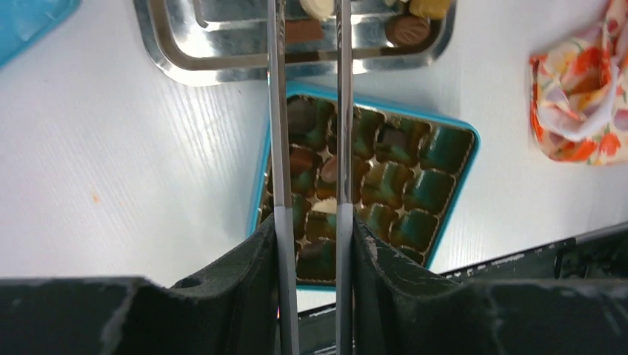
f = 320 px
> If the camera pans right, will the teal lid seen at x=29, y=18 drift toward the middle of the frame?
No
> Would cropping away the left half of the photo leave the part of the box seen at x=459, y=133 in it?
Yes
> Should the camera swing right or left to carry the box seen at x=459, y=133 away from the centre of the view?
Left
